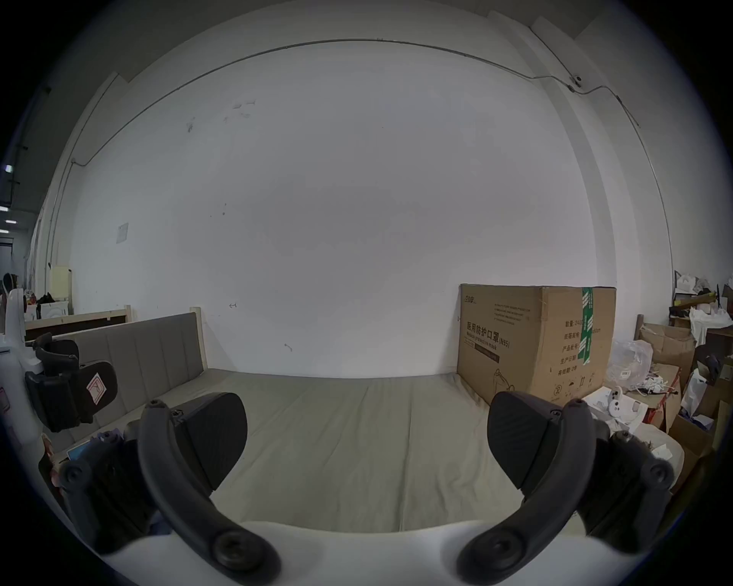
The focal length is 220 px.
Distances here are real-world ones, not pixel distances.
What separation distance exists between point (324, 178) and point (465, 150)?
33.99 inches

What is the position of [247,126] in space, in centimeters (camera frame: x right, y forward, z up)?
(-80.1, 103.3, 112.5)

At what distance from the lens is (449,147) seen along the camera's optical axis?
1046 millimetres

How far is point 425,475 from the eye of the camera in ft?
1.38

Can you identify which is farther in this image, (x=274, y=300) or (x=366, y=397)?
(x=274, y=300)

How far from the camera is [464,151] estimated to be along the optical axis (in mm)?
1045

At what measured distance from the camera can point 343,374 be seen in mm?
1103

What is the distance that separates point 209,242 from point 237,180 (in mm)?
413

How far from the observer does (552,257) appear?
1.07 m

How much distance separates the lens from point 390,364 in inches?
43.52

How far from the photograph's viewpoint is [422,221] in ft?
3.52

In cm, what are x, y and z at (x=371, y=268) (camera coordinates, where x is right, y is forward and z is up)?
(2.4, 108.5, 12.8)

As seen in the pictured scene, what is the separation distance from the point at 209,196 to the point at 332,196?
0.83 metres

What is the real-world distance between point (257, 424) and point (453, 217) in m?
1.31

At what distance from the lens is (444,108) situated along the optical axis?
3.372 ft

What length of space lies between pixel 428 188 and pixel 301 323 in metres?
0.99

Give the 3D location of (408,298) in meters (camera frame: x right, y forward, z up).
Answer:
(0.213, 1.094, -0.026)

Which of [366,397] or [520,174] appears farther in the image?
[520,174]

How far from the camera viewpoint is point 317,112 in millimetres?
1039

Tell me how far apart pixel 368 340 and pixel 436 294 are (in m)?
0.43
